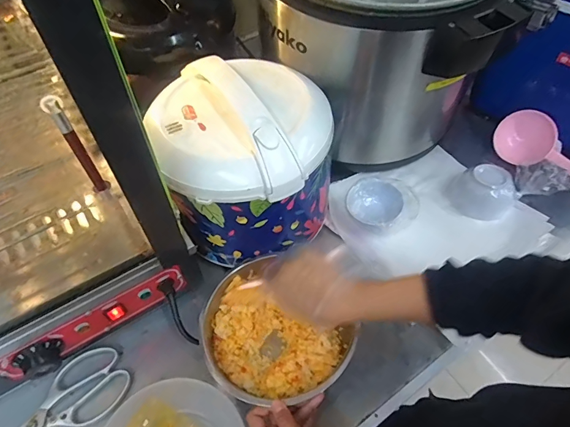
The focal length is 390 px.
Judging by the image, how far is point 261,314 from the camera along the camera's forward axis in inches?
21.56

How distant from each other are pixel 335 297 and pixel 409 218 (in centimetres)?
24.0

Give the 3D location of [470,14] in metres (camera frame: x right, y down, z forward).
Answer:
(0.233, -0.250, 0.490)

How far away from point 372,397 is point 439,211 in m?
0.325

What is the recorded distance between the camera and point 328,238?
2.145 feet

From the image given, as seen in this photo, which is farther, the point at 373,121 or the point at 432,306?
the point at 373,121

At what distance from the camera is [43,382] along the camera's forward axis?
51.5cm

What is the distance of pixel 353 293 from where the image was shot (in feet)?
1.384

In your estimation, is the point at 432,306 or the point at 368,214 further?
the point at 368,214

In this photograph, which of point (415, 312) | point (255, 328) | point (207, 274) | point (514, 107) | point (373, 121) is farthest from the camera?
point (514, 107)

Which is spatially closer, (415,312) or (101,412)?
(415,312)

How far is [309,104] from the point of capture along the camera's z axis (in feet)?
1.739

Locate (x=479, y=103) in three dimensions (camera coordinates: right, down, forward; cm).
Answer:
(40.1, -22.8, 80.5)

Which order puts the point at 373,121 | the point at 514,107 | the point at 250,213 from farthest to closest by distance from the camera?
the point at 514,107, the point at 373,121, the point at 250,213

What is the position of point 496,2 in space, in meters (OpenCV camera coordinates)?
(0.267, -0.266, 0.492)

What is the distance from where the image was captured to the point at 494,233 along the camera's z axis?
637 millimetres

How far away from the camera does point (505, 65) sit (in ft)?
2.303

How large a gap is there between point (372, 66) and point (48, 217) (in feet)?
1.666

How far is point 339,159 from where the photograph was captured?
0.698 meters

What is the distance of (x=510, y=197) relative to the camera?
2.097 ft

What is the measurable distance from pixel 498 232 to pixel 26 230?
69.9 cm

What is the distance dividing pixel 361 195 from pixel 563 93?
407mm

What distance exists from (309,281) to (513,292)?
0.664ft
